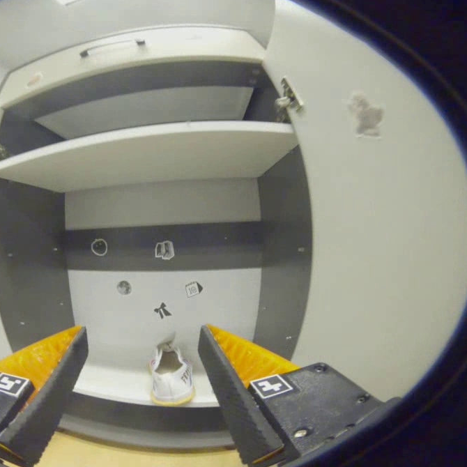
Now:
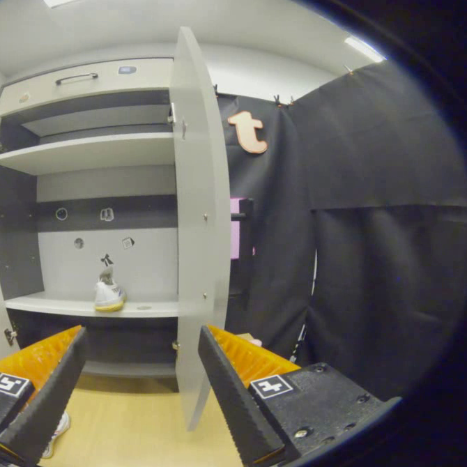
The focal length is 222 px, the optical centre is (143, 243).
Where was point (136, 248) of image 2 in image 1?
[205, 296]
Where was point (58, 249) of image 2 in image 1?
[96, 294]
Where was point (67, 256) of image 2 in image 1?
[108, 304]
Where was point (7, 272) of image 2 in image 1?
[22, 331]
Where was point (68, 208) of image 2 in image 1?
[109, 239]
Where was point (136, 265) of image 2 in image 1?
[205, 318]
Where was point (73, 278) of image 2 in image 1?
[117, 334]
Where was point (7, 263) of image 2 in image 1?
[21, 321]
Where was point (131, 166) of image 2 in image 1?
[198, 179]
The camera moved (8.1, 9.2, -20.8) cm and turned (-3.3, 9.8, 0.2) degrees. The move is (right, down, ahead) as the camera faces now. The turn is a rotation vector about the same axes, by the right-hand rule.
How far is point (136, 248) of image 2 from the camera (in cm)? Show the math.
Match in image 1: (205, 296)
Lens distortion: too large to triangulate
Depth by eye ≈ 71.1 cm
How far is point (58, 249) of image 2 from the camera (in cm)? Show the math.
Match in image 1: (96, 294)
Lens distortion: too large to triangulate
Depth by eye ≈ 72.4 cm
